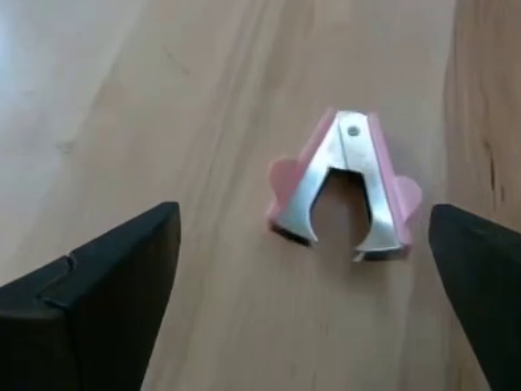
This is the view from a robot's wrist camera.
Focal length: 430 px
Q1. what sideways move puts the gripper in line with the pink staple remover seen at column 353, row 147? Roughly is fine.
A1. Roughly 2 cm right.

Q2. Ignoring left-right and up-down, how far ahead of the fingers along the gripper's axis is the pink staple remover seen at column 353, row 147? Roughly is fine.
A2. About 4 cm, forward only.

